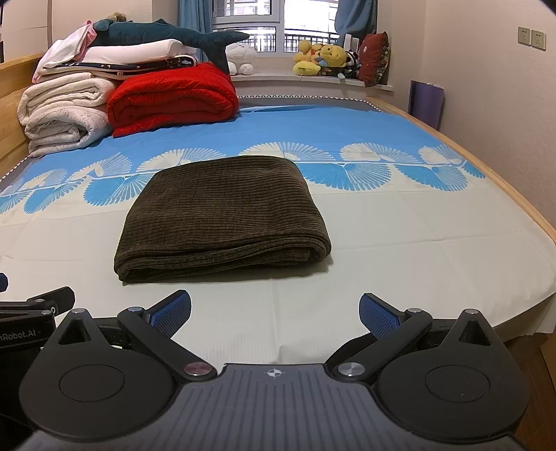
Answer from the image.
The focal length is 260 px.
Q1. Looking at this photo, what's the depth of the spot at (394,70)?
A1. 127.7 cm.

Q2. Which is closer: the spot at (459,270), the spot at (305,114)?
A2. The spot at (459,270).

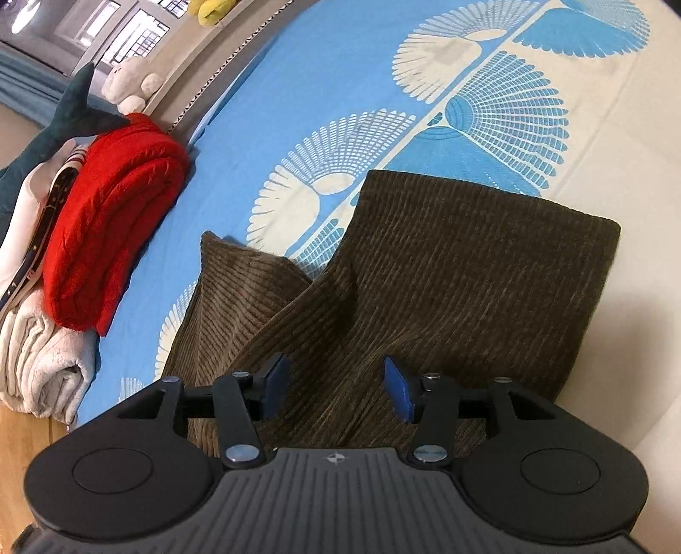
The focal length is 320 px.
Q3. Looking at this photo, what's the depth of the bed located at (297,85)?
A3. 49.6 cm.

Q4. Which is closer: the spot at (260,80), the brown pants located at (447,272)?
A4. The brown pants located at (447,272).

